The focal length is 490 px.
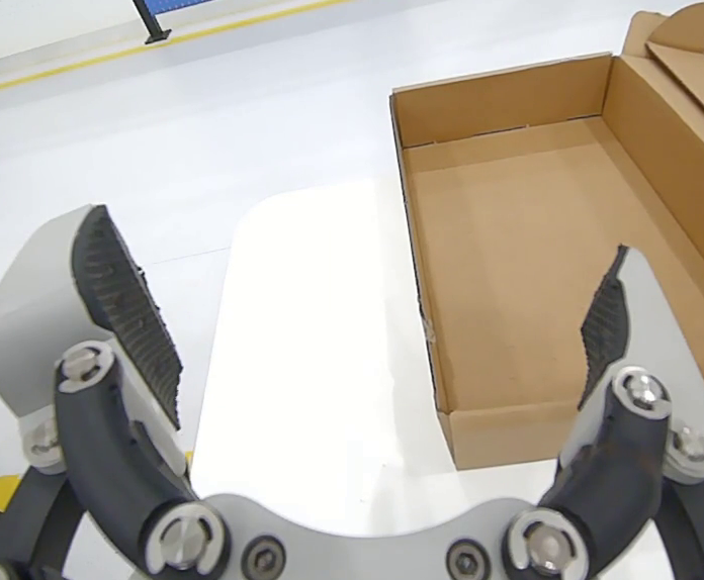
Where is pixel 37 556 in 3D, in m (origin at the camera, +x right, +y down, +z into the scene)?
(-0.049, 0.042, 0.079)

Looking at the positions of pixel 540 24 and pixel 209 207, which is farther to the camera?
pixel 540 24

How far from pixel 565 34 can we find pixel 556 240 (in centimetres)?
177.8

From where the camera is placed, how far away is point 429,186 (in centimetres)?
43.6

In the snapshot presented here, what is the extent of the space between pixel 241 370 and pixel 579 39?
1912 mm

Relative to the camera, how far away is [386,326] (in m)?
0.367

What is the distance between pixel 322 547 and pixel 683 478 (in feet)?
0.204

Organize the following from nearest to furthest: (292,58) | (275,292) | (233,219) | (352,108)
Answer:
(275,292) → (233,219) → (352,108) → (292,58)

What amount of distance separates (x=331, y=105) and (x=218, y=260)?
2.495 feet

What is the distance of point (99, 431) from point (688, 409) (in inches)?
3.89

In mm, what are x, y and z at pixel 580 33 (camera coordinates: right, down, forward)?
(883, -980, 1715)

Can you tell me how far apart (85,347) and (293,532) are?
5.1cm

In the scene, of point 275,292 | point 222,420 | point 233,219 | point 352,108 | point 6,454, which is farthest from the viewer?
point 352,108

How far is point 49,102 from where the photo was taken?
2296mm

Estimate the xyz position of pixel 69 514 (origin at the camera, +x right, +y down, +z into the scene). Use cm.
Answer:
(-4.9, 3.9, 8.7)

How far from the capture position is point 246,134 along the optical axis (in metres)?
1.768

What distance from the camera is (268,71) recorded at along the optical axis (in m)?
2.025

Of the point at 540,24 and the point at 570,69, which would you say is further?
the point at 540,24

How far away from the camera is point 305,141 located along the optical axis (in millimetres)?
1672

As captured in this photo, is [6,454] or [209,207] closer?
[6,454]

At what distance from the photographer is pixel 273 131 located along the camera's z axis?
1.749m

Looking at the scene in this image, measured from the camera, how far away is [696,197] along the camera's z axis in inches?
13.30

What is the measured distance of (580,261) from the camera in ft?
1.183
